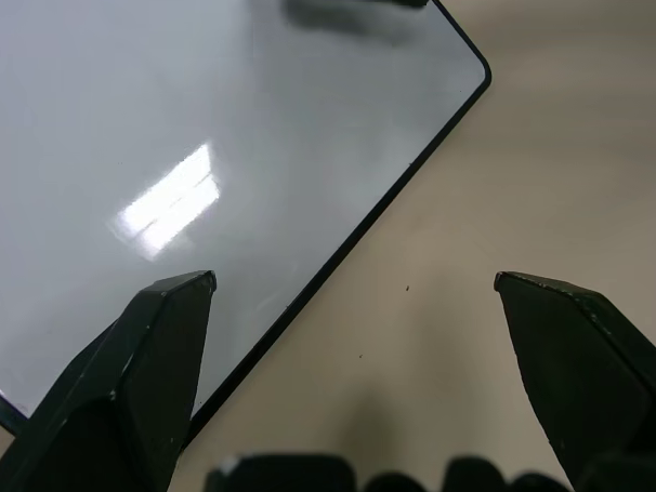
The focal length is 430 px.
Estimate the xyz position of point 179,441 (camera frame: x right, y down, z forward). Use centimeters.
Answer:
(-2.7, 3.6, 7.6)

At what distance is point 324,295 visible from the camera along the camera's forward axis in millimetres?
151

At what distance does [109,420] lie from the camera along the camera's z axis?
0.058 m

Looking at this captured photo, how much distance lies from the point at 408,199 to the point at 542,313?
100 millimetres

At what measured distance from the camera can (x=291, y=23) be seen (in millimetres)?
168

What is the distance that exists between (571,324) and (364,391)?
0.247 feet

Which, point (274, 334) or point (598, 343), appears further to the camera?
point (274, 334)

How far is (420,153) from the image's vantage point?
0.187 m

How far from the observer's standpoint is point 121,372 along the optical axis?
5.9 centimetres

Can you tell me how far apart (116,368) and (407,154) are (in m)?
0.150

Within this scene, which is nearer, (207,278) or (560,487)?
(560,487)

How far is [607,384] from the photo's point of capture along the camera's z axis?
0.066 m

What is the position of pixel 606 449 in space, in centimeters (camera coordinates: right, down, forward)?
(4.4, 3.2, 6.6)

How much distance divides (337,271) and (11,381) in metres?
0.100

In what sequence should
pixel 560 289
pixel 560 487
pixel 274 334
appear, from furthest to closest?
pixel 274 334, pixel 560 289, pixel 560 487

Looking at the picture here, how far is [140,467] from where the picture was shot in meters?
0.062

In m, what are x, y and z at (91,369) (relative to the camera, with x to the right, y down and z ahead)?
(-0.034, 0.018, 0.060)

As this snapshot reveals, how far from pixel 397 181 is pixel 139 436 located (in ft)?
0.462

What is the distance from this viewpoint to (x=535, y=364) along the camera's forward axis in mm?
86

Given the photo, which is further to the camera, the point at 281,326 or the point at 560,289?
the point at 281,326

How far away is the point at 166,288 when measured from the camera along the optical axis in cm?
7.9

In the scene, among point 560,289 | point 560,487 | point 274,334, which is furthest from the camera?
point 274,334
